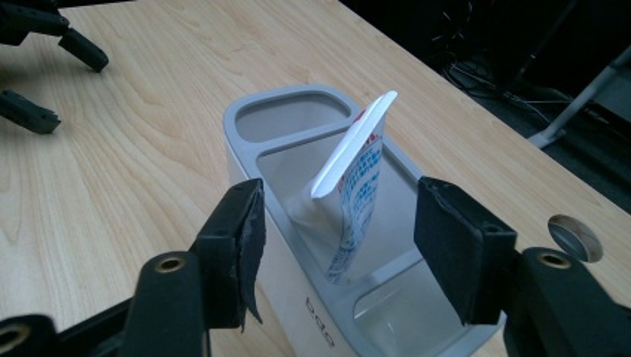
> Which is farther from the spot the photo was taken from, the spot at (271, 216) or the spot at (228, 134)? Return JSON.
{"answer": "spot at (228, 134)"}
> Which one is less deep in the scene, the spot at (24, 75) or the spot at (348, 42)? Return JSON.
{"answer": "spot at (24, 75)"}
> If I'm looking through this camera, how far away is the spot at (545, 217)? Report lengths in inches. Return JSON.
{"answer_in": 12}
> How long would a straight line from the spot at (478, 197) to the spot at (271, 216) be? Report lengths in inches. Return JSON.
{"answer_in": 10}
